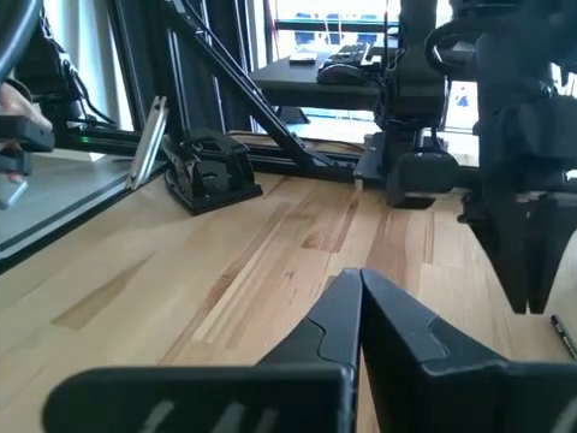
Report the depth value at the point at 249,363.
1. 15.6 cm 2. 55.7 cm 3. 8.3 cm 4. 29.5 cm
4.
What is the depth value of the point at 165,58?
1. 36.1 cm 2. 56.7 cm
2.
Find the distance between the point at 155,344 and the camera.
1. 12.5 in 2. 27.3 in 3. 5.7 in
1.
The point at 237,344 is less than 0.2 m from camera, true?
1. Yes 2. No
2.
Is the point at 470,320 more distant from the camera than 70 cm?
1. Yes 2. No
2.
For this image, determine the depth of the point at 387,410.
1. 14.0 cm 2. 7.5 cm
2.
